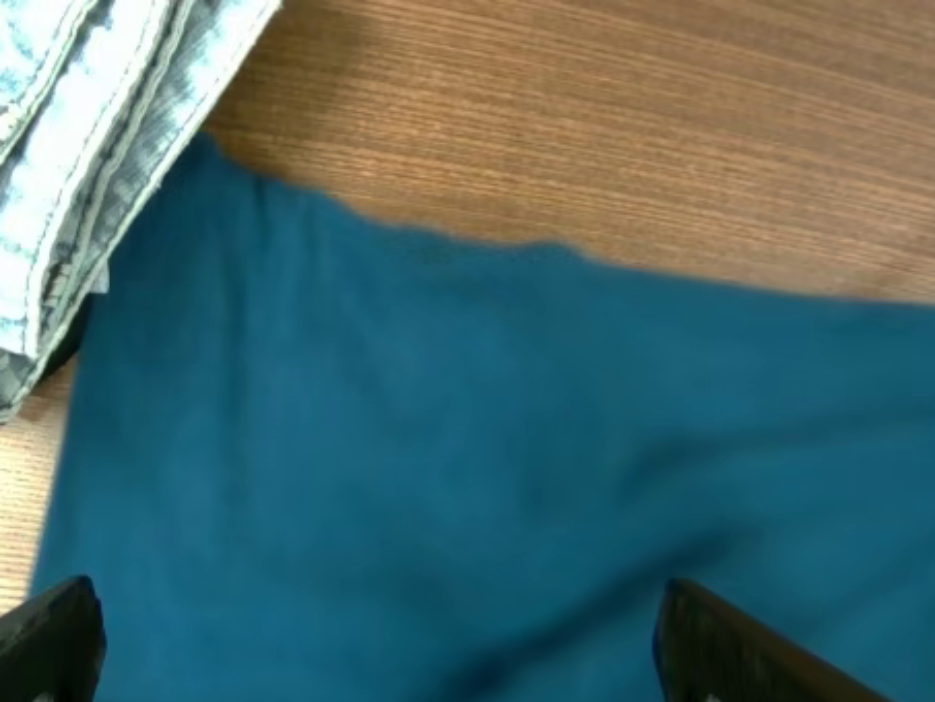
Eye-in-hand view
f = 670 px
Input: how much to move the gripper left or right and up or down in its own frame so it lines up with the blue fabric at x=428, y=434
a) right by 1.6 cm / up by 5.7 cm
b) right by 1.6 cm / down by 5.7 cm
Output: b) right by 1.6 cm / down by 5.7 cm
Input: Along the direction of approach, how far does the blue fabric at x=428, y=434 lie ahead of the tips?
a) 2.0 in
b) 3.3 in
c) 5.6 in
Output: c) 5.6 in
